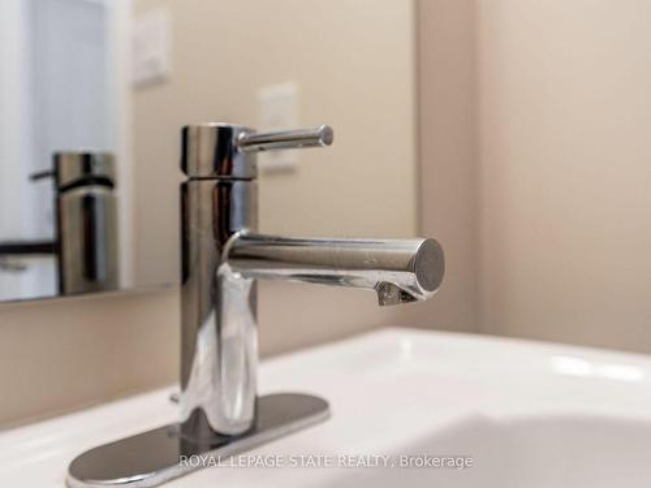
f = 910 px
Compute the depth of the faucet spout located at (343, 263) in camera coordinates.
approx. 433 millimetres
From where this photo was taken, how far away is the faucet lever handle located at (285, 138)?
approx. 463 millimetres
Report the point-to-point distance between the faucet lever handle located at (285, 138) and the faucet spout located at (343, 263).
approx. 75 millimetres
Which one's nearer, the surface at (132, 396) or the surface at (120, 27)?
the surface at (132, 396)
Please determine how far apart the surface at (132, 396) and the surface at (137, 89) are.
approx. 234 millimetres
